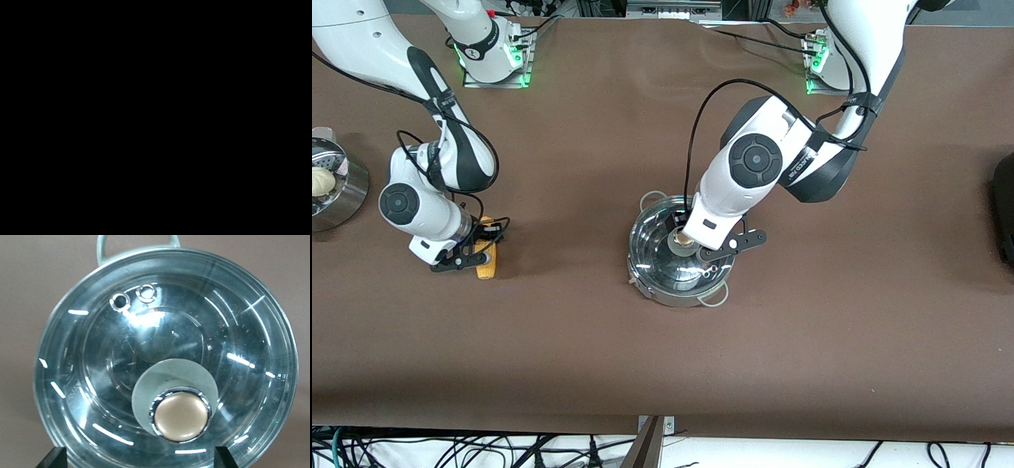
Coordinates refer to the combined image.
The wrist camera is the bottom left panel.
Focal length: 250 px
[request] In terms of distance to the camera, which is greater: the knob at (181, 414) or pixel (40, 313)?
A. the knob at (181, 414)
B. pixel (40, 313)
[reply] B. pixel (40, 313)
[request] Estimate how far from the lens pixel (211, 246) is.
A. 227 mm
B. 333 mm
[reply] B. 333 mm
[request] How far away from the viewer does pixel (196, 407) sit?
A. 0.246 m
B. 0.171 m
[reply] B. 0.171 m
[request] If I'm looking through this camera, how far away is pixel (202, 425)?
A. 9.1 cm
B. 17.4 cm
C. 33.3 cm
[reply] B. 17.4 cm
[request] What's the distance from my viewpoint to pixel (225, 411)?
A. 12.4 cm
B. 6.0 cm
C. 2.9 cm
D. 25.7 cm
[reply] D. 25.7 cm
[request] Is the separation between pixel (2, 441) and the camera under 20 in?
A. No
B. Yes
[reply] B. Yes
